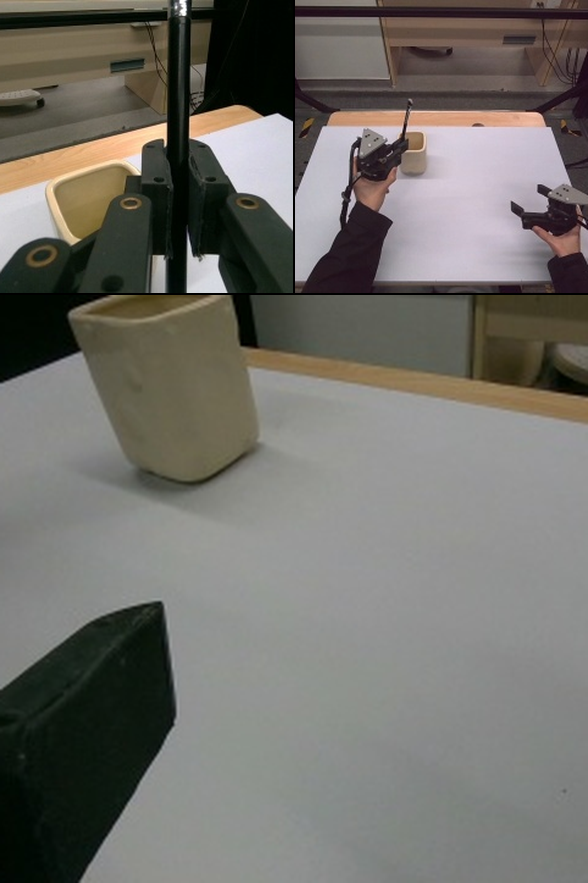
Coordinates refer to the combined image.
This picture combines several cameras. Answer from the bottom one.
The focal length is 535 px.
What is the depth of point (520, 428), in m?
0.39
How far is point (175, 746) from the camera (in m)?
0.21
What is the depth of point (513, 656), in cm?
23.2
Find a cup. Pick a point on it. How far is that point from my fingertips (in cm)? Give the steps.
Where the fingertips would meet: pixel (409, 619), depth: about 11.2 cm
Cup: pixel (175, 389), depth: about 31.8 cm
Ahead = object depth - fingertip depth = 31.8 - 11.2 = 20.6 cm
Right of the fingertips: about -12.3 cm
Down from the fingertips: about -12.6 cm
Total distance = sqrt(ahead^2 + right^2 + down^2) = sqrt(20.6^2 + (-12.3)^2 + (-12.6)^2) = 27.1 cm
